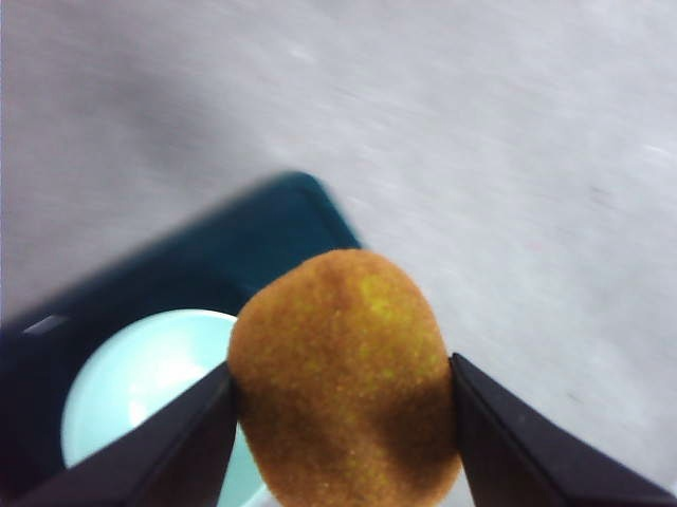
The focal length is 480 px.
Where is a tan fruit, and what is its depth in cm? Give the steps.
Position in the image: (340, 363)
Edges: (238, 392), (450, 371)
Apparent span = sqrt((450 - 238)**2 + (392 - 371)**2) = 213 px
Physical span ~ 4.8 cm
Distance = focal length * physical span / apparent span = 480 * 4.8 / 213 = 10.8 cm
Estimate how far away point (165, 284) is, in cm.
33.5
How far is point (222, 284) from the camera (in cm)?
34.6
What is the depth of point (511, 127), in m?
0.457
